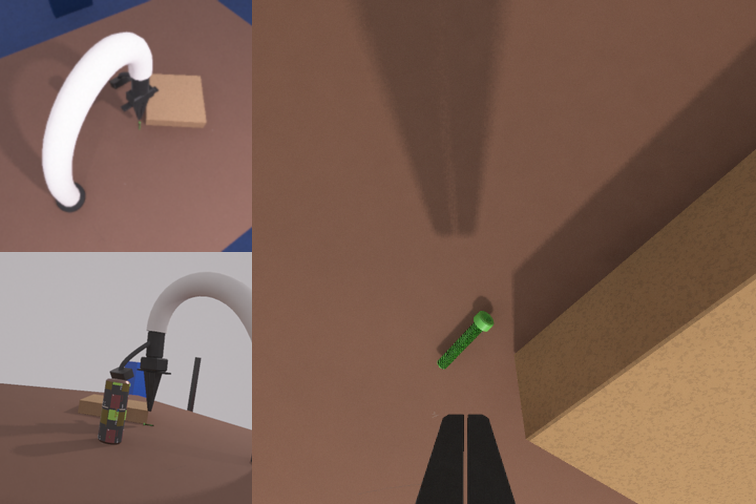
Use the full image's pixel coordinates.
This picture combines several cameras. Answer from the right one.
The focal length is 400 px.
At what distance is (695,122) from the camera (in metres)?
0.13

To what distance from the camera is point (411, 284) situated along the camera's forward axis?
154 millimetres

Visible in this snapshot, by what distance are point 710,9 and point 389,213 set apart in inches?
4.43

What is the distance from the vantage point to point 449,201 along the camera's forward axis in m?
0.14

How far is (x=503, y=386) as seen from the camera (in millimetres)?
184

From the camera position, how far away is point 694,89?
0.421 ft

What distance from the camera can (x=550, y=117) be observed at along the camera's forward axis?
12.8 cm

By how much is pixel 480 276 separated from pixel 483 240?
0.01 meters

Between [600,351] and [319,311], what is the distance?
10.8 cm

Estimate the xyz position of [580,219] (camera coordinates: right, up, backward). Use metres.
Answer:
(0.026, 0.011, -0.146)

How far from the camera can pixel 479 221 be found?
0.470 ft

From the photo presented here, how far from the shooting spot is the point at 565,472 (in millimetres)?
218

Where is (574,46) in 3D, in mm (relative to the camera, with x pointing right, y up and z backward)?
(20, 59, -119)
